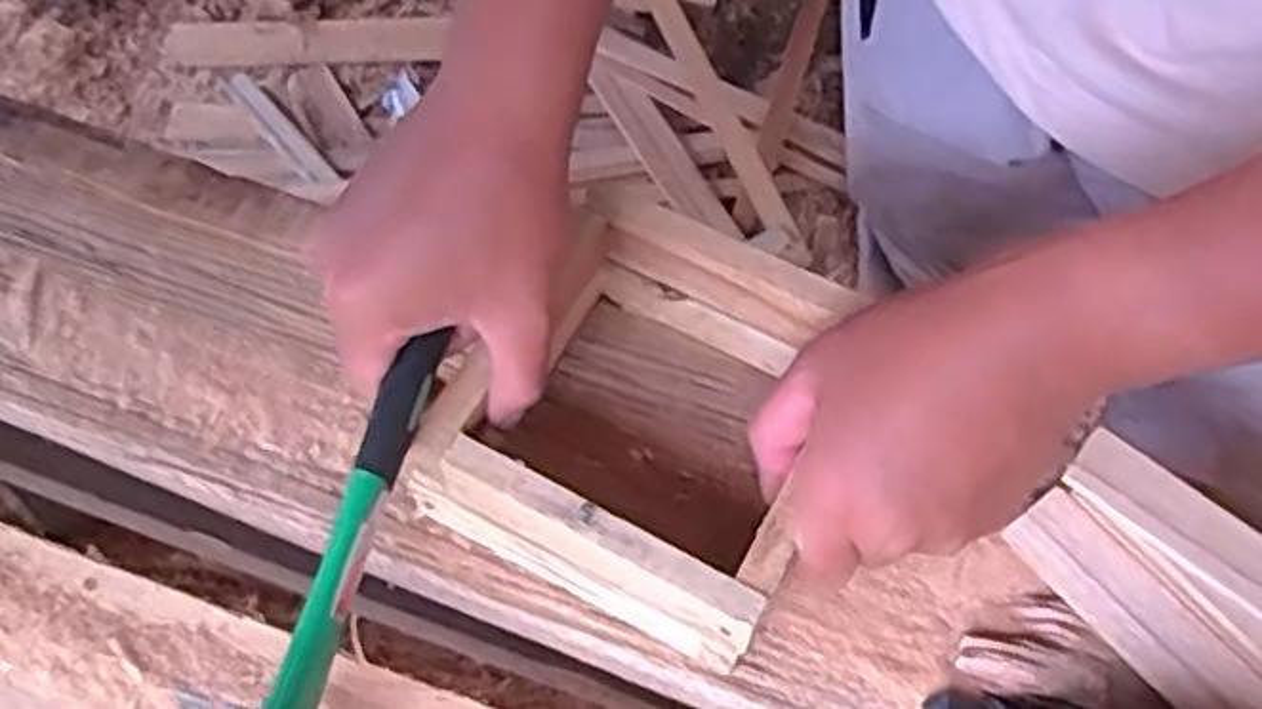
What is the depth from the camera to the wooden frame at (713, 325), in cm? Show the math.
Opposite edges: (732, 238), (557, 588)
Real size parallel to the image plane ≈ 16.6 cm
Apparent size = √((732 − 557)² + (588 − 238)²) = 391 px
Focal length ≈ 1170 px
Depth = focal length × real size ÷ apparent size = 1170 × 16.6 ÷ 391 = 49.7 cm
